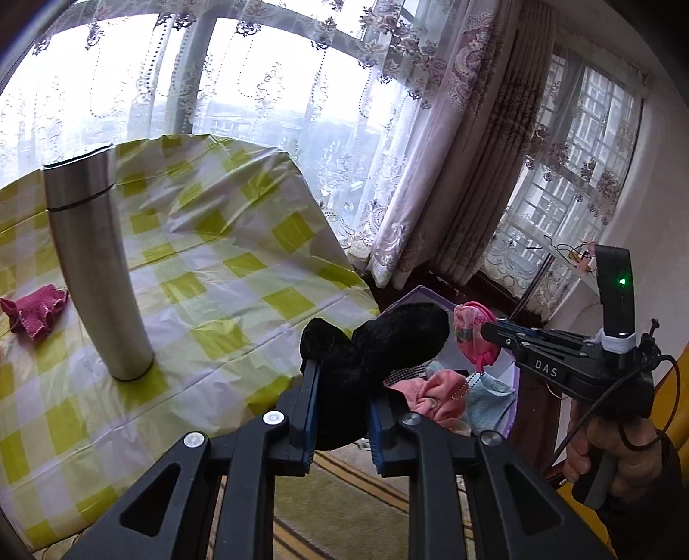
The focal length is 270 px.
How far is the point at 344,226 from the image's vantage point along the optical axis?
1110 mm

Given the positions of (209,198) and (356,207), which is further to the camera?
(356,207)

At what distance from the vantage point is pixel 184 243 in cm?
40.6

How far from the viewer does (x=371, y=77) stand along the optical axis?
2.331 feet

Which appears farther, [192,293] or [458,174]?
[458,174]

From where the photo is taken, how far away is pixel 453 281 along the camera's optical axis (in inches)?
72.20

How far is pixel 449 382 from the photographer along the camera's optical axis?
0.938 feet

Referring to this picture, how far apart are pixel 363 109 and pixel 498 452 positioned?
1024 millimetres

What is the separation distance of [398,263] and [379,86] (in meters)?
0.894

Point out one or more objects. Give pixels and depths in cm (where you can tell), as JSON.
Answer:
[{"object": "steel flask", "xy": [97, 263]}, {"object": "knitted cloth", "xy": [37, 308]}, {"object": "plush toy", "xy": [379, 340], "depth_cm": 10.5}, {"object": "table", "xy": [224, 267], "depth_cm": 38.4}]

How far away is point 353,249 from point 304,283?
831 mm

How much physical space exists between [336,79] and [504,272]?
1823 mm

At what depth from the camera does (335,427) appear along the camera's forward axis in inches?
3.80

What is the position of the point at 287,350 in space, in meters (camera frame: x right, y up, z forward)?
(-0.063, -0.067, 0.302)

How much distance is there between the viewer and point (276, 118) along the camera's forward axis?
675 millimetres

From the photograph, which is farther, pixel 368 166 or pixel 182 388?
pixel 368 166

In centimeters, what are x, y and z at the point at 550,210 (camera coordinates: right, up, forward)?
(152.8, 61.4, 142.2)

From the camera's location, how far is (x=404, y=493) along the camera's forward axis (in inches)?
5.70
